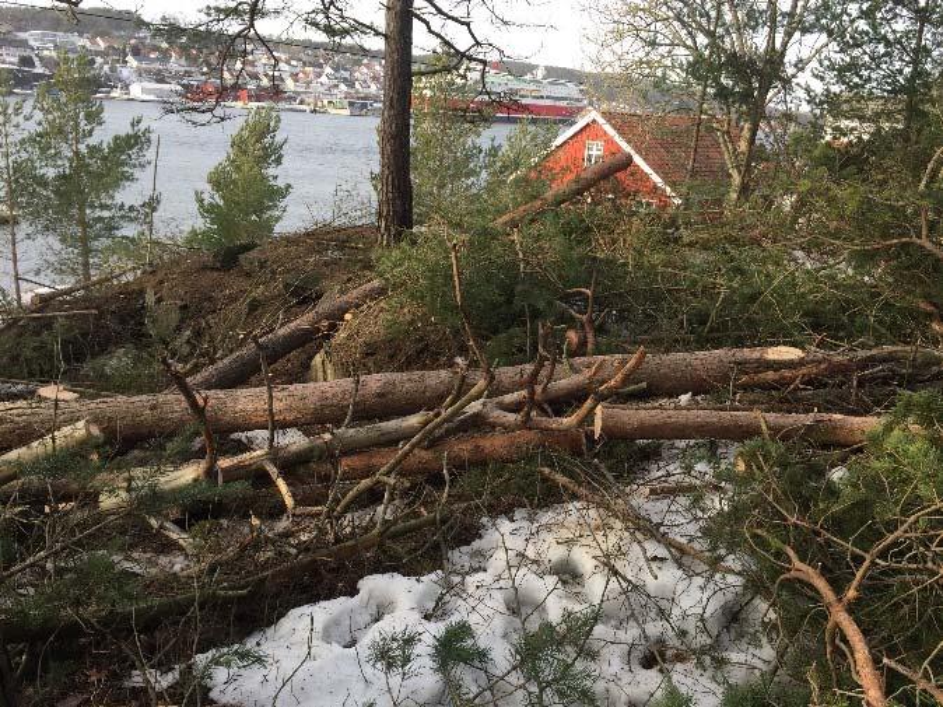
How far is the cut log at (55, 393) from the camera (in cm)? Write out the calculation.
Edges: (36, 390), (79, 395)
True size ≈ 27.5 cm
Apparent size = √((79 - 36)² + (395 - 390)²) = 43 px
Focal length ≈ 800 px
Distance = focal length × true size / apparent size = 800 × 27.5 / 43 = 511.6 cm
